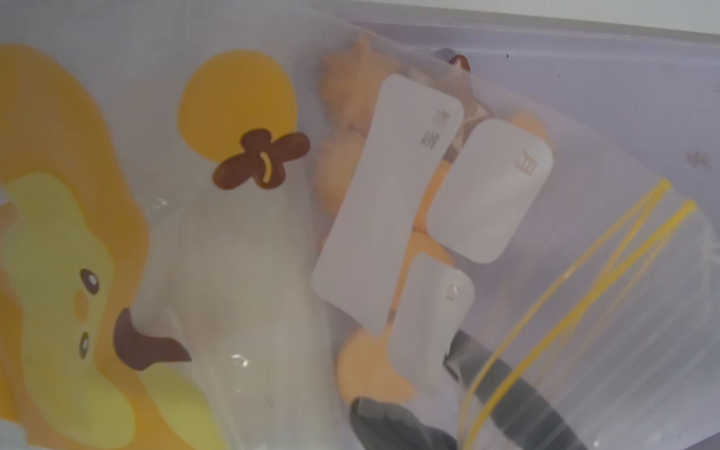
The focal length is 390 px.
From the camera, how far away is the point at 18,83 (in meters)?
0.184

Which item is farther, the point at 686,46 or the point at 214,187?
the point at 686,46

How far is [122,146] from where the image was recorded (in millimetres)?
182

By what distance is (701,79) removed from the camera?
0.257 metres

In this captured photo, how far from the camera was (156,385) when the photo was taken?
0.582 ft

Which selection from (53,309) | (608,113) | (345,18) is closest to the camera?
(53,309)

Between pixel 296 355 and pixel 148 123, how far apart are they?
10.7cm

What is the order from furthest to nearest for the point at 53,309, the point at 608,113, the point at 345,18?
the point at 608,113, the point at 345,18, the point at 53,309

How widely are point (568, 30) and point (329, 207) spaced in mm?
184

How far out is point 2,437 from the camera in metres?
0.174

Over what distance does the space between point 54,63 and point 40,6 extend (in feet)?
0.073

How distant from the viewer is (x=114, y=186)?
7.05 inches

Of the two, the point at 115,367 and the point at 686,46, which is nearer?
the point at 115,367

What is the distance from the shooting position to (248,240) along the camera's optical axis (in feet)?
0.598

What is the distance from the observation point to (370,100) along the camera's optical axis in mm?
197

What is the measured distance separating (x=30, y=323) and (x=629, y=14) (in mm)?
358

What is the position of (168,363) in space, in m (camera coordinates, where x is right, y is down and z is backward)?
(-0.075, 0.054, -0.176)

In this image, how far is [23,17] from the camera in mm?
189

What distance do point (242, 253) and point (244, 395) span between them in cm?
5.7

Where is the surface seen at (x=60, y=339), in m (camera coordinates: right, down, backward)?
(-0.111, 0.042, -0.176)

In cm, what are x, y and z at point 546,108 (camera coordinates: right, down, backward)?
(11.5, -6.6, -22.7)

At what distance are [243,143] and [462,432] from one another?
0.145m
